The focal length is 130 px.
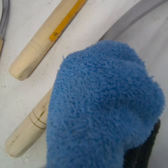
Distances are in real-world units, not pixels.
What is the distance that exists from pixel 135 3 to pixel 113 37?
0.042m

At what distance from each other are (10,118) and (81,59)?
0.145 metres

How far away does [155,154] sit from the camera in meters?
0.102

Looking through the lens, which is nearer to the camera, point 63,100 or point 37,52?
point 63,100

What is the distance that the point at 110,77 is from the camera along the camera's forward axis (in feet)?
0.233

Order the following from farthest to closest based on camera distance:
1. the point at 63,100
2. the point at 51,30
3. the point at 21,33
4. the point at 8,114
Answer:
the point at 21,33, the point at 8,114, the point at 51,30, the point at 63,100

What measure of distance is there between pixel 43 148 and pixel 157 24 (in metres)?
0.163

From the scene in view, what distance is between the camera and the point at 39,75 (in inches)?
6.80

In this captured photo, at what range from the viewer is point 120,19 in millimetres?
140

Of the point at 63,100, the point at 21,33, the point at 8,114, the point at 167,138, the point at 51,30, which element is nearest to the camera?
the point at 63,100

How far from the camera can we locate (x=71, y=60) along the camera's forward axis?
0.088m

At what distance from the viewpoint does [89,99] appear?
0.220 feet

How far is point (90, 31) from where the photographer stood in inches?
6.14

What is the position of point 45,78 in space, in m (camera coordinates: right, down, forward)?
(-0.049, -0.007, 0.168)

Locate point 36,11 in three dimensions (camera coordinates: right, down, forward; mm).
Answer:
(-75, -105, 209)

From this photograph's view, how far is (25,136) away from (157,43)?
0.150 meters

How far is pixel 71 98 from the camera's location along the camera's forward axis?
70mm

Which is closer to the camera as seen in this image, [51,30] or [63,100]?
[63,100]

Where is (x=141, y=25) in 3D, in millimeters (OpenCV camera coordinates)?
(54, -52, 132)

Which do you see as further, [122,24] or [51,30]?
[51,30]

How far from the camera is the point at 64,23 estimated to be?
16.2 cm

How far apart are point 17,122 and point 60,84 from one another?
125 mm

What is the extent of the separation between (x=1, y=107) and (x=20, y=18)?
0.456 ft
